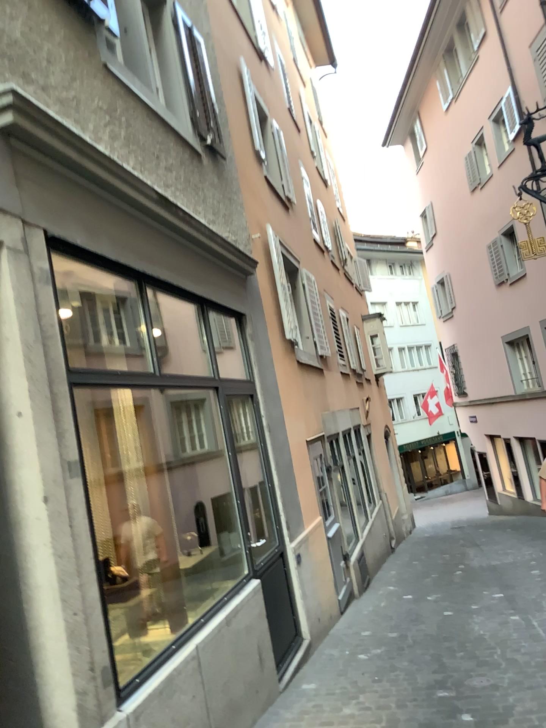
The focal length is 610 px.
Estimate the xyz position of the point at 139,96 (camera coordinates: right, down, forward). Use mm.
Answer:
(-951, -1872, 4273)

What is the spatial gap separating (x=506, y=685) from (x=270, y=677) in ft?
5.32

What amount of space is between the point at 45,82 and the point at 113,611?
2.68m

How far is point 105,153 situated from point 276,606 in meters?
3.51

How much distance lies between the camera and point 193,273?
4.66 meters

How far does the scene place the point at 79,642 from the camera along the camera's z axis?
98.7 inches

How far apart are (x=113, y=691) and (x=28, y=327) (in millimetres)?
1644

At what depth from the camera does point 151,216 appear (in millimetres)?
4043

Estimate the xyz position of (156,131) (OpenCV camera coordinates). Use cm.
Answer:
(-86, -170, 444)

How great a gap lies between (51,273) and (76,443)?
32.4 inches

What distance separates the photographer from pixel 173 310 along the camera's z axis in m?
4.58

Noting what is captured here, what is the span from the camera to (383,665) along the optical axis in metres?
4.60

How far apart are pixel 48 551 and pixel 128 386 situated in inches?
42.0

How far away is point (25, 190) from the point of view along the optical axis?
281 centimetres

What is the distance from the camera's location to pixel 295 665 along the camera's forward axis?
4902 mm

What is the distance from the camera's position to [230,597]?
4.07 meters

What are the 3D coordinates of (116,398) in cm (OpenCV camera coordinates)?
(-112, 26, 432)

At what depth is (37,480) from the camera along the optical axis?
2.52 meters
